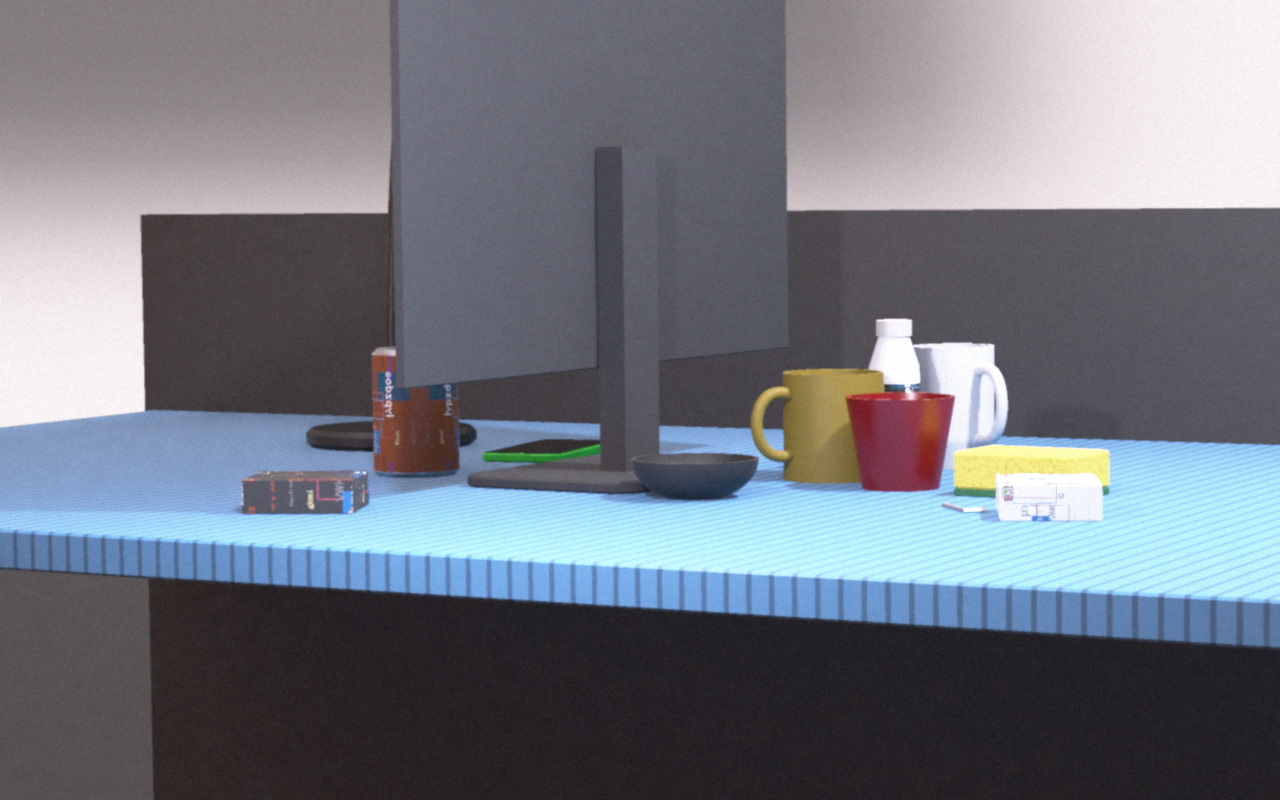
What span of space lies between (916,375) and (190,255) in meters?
1.132

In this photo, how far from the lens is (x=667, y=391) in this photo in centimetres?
327.3

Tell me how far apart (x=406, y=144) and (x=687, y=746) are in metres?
1.050

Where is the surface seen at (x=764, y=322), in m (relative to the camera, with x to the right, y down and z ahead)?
(0.113, -0.071, 2.911)

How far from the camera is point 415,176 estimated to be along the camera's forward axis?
2.436 metres

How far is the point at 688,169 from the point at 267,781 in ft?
3.572

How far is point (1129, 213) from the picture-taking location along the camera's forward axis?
9.905ft

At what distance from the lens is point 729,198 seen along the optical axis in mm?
2850

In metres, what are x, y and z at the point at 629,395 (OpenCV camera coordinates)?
(-0.009, -0.004, 2.662)

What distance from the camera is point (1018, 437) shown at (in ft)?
10.120

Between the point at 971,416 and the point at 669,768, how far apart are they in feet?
2.319

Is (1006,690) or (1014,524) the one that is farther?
(1006,690)

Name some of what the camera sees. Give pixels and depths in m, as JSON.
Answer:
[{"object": "bowl", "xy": [695, 474], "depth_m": 2.490}, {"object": "phone", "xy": [544, 451], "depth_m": 2.891}]

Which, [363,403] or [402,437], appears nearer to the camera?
[402,437]

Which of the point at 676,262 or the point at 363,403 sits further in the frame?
the point at 363,403

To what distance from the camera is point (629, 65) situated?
106.24 inches

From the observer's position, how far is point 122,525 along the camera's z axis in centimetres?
238.2

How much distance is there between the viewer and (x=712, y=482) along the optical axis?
249.6 cm
